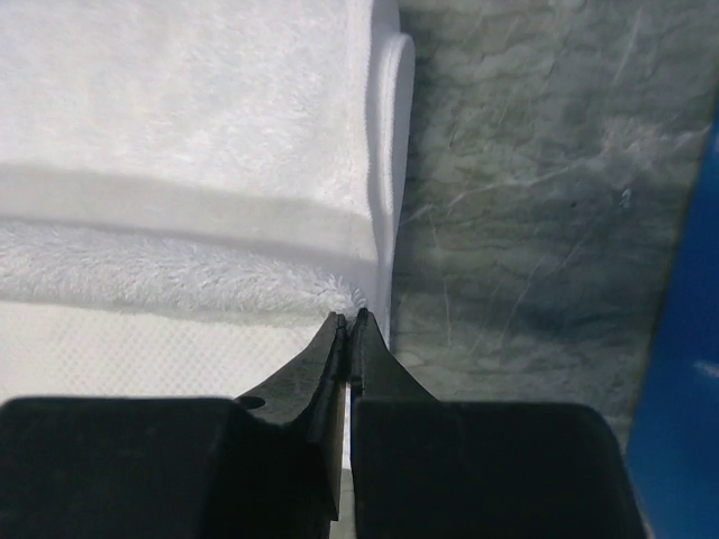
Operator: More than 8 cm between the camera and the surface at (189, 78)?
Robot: yes
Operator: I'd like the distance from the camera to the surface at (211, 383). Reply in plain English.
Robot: Measured from the camera, the surface at (211, 383) is 22.2 cm away.
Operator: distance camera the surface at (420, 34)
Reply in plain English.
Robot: The camera is separated from the surface at (420, 34) by 18.4 cm.
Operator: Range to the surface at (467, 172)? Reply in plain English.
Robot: Along the camera's viewing axis, the surface at (467, 172) is 19.4 cm out.
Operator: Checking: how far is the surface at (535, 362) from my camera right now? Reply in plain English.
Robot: The range from the camera to the surface at (535, 362) is 21.1 cm.
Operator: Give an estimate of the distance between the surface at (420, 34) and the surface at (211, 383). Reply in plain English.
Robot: The surface at (211, 383) lies at a distance from the surface at (420, 34) of about 19.0 cm.
